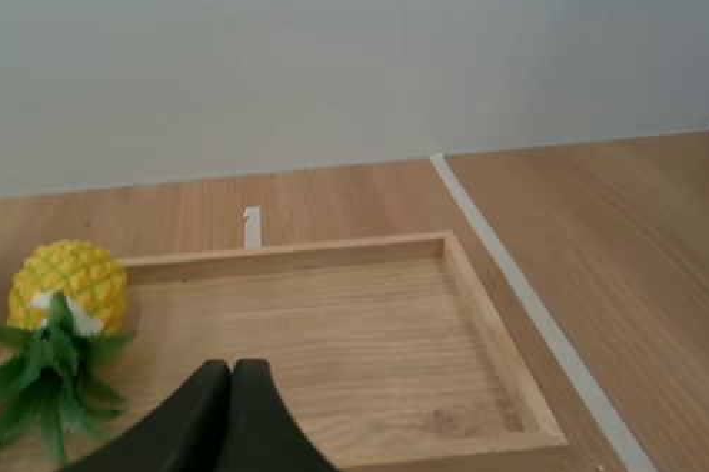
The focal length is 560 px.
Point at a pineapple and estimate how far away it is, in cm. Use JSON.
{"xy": [69, 289], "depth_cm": 26.8}
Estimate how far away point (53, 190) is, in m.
0.485
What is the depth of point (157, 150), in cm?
47.1
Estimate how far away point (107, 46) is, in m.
0.421
